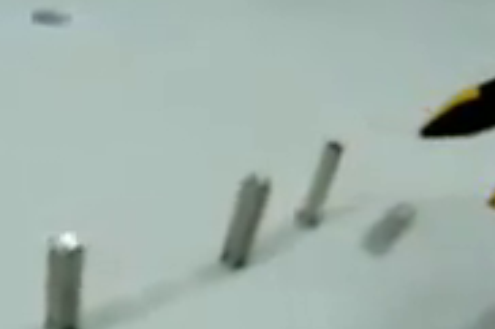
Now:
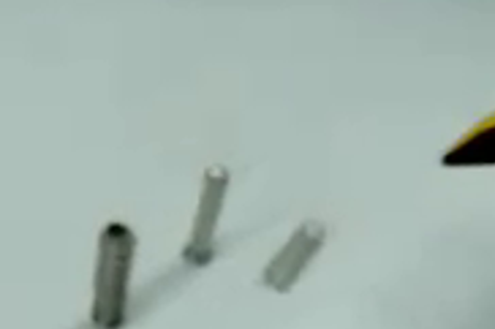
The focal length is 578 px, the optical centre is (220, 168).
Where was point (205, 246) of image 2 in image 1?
[316, 211]
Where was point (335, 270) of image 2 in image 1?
[421, 248]
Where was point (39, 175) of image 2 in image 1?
[173, 145]
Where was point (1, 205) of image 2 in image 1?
[141, 165]
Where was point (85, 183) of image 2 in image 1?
[213, 155]
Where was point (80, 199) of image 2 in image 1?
[209, 167]
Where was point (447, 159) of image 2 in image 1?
moved
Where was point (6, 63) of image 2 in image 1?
[138, 53]
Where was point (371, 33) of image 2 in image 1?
[459, 58]
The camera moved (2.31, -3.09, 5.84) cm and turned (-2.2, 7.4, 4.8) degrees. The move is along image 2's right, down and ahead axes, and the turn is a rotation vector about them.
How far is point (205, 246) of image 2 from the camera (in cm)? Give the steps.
Match in image 1: (316, 211)
Lens distortion: small
With the camera's turn undone = (316, 211) rotated by (2.2, -7.4, -4.8) degrees = (243, 183)
Disparity in y = 183 - 246 = -63 px
Pixels from centre = 183 - 168 = 15 px
Depth = (focal length * move down - pixels from centre * move ahead) / disparity = (578 * (-3.09) - 15 * 5.84) / (-63) = (-1786.02 - 87.6) / (-63) = -1873.62 / (-63) = 29.7 cm
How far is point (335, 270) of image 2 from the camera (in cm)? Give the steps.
Match in image 1: (421, 248)
Lens distortion: too large to triangulate
Depth by eye: about 32.6 cm
